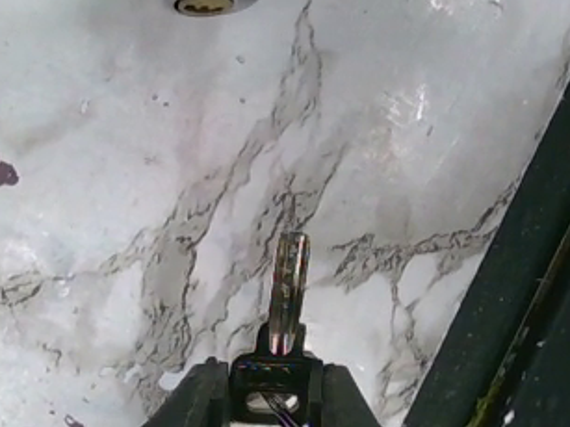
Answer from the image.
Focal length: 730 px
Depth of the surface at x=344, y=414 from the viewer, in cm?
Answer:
11 cm or so.
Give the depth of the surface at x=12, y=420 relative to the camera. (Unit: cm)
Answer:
Close to 21 cm.
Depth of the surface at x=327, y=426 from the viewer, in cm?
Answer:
Looks like 11 cm.
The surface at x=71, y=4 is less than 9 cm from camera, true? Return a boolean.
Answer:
false
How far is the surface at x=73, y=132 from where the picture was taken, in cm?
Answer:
It's about 21 cm away.
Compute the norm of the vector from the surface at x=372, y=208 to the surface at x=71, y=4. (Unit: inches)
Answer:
Close to 4 in.
